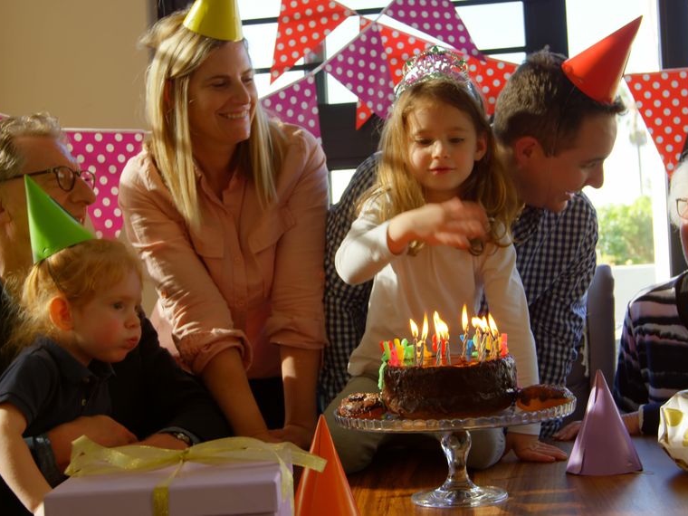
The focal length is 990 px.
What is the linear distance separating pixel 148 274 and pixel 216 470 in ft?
3.97

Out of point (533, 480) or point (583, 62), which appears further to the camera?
point (583, 62)

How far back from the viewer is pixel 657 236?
3684 millimetres

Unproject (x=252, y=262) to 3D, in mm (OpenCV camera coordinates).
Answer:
(-204, 11, 2201)

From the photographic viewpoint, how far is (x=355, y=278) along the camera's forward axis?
1872 millimetres

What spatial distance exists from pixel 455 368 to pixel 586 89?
92 cm

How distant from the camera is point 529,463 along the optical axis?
5.58ft

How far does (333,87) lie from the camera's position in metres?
3.39

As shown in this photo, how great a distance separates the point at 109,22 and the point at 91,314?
2011 mm

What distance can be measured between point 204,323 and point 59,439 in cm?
60

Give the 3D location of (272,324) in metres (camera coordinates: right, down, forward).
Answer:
(-0.16, 0.15, 2.16)

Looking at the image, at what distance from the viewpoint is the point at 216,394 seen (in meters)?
2.03

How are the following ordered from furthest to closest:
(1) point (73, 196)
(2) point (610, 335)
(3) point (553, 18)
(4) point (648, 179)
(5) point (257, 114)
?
(4) point (648, 179)
(3) point (553, 18)
(2) point (610, 335)
(5) point (257, 114)
(1) point (73, 196)

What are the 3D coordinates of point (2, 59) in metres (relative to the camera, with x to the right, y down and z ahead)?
(-1.18, -0.69, 3.44)

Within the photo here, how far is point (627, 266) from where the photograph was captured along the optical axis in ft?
15.6

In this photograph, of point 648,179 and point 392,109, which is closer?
point 392,109

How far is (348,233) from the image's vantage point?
1.95 m

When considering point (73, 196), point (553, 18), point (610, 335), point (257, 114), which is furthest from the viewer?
point (553, 18)

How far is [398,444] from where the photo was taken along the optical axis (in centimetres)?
189

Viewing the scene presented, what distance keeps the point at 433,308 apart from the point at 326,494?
2.55 feet

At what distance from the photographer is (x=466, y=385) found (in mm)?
1452

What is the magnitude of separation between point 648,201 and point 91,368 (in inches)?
131
